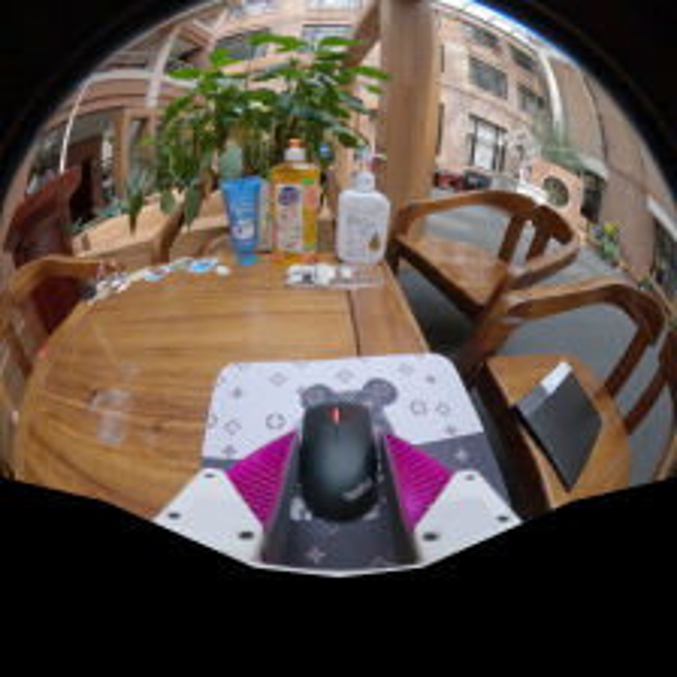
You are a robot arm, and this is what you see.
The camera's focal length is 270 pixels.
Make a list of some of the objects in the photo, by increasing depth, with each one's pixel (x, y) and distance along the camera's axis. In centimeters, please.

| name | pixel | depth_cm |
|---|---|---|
| mouse pad | [415, 397] | 24.2 |
| orange dish soap bottle | [294, 185] | 35.7 |
| colorful sticker | [288, 197] | 37.1 |
| blue squeeze tube | [240, 194] | 37.2 |
| clear plastic package | [327, 276] | 39.8 |
| white pump bottle | [361, 231] | 41.6 |
| wooden chair | [466, 276] | 83.1 |

